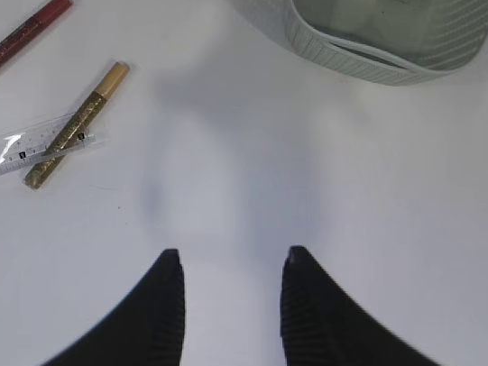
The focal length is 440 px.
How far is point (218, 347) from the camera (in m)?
0.38
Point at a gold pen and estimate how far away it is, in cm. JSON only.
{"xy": [94, 104], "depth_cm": 38.0}
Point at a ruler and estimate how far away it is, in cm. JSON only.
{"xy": [20, 149], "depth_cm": 38.1}
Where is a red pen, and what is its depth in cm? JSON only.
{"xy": [51, 11], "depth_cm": 38.6}
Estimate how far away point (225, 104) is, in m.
0.40
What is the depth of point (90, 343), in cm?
7.5
